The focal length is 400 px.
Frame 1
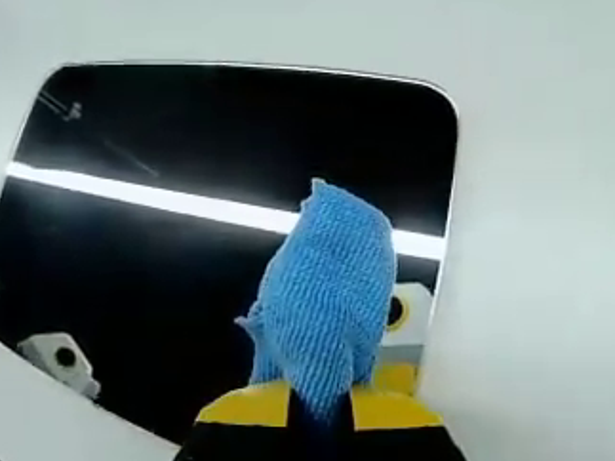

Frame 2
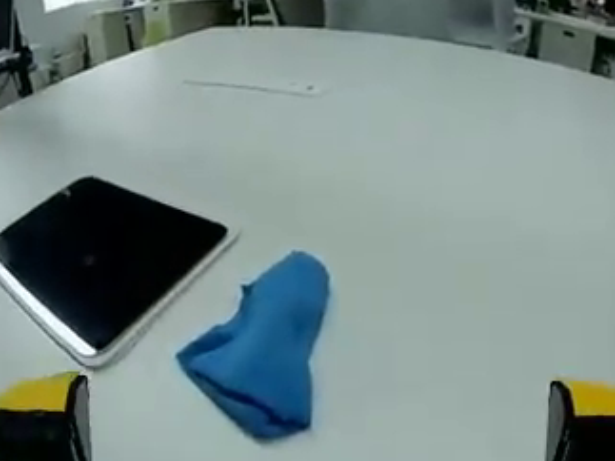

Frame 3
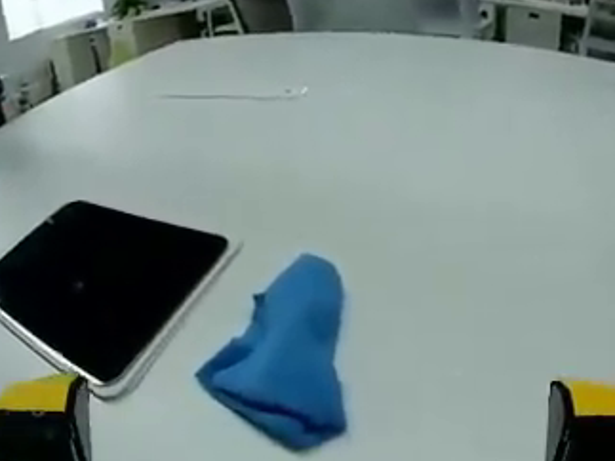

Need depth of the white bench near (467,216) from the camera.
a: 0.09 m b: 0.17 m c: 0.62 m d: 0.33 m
d

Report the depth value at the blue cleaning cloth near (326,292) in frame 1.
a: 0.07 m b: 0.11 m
b

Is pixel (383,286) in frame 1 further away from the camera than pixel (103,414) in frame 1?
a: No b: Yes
a

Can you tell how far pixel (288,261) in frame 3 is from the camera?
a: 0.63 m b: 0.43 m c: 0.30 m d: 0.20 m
c

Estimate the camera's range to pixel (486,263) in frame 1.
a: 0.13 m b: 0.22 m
a

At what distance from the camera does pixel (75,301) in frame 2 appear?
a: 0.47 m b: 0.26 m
b

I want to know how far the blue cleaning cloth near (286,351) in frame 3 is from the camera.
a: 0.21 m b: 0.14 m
a

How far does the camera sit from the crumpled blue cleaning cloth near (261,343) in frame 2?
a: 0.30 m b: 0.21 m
b

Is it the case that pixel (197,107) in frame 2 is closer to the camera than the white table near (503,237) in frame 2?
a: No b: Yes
a

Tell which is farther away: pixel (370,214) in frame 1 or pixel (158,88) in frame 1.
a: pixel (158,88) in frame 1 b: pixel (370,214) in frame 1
a

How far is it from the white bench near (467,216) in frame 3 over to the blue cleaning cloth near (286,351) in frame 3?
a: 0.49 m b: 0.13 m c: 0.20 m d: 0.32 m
c

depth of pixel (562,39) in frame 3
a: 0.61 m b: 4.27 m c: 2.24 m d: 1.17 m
c

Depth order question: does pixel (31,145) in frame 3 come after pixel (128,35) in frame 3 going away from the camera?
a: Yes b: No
b

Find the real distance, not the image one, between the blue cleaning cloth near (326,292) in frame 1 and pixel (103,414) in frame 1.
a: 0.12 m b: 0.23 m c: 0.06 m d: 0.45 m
a

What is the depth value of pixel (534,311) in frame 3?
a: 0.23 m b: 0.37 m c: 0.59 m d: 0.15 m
a

